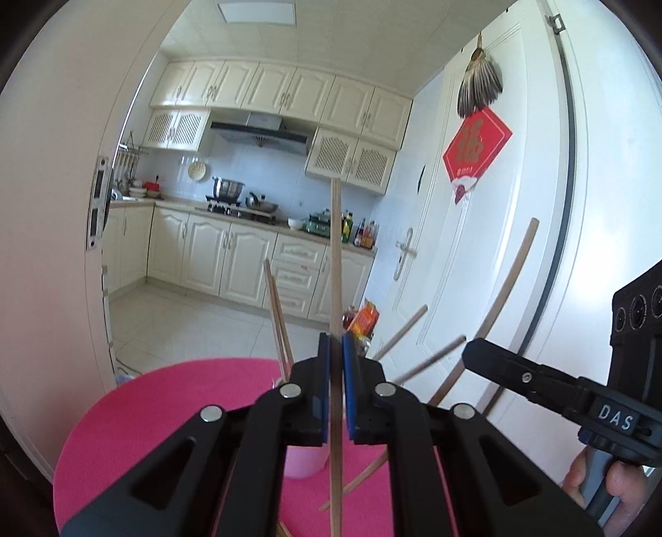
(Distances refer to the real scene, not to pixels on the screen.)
[INFO] distance from the point at (240, 320) to the point at (221, 283): 0.36 m
[INFO] the point at (136, 225) distance from the point at (376, 307): 2.03 m
[INFO] nearer the camera, the point at (276, 179) or the point at (305, 124): The point at (305, 124)
[INFO] line length the point at (305, 124) to the point at (255, 118): 0.46 m
[INFO] distance from camera to the point at (136, 225): 1.60 m
